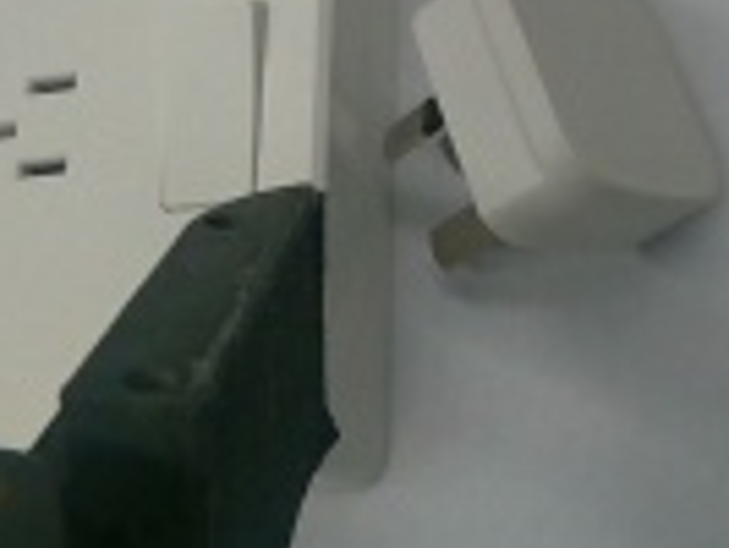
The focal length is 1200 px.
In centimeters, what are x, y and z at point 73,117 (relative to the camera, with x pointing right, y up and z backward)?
(-4.1, 2.3, -17.7)

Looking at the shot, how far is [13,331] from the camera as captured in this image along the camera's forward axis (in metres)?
0.172

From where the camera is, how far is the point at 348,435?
0.162 metres

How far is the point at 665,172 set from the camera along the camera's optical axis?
0.477 ft

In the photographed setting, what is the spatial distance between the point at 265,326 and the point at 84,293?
90mm

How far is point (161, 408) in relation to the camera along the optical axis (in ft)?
0.236

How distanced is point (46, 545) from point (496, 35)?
0.092 m

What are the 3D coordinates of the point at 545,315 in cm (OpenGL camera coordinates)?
(2.6, -0.6, -16.6)

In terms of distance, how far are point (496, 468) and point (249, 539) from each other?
0.289 feet

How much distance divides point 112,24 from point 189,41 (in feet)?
0.047

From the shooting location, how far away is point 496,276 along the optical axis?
0.171 meters

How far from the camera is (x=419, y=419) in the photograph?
170 mm

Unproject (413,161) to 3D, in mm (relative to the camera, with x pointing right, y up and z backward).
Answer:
(8, 17, -181)

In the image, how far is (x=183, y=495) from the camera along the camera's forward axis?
0.237ft

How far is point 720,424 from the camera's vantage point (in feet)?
0.503

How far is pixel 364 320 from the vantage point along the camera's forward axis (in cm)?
16.8
